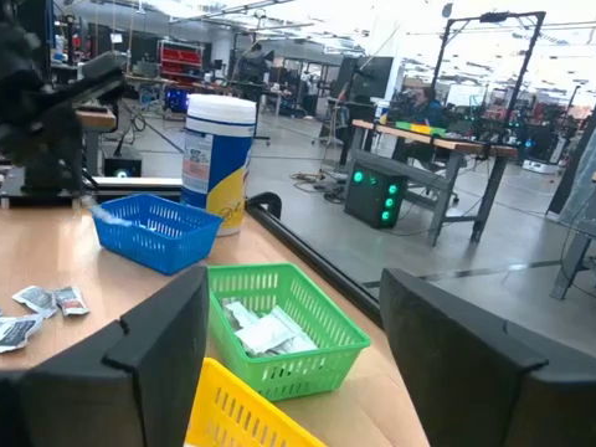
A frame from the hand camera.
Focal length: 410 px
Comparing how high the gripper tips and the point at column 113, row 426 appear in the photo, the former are higher.
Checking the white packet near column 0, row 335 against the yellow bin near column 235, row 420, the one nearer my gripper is the yellow bin.
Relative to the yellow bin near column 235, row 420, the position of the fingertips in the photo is higher.
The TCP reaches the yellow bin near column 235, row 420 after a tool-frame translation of 22 mm left, 160 mm down and 109 mm forward.
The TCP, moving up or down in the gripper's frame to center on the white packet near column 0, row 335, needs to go 167 mm down.
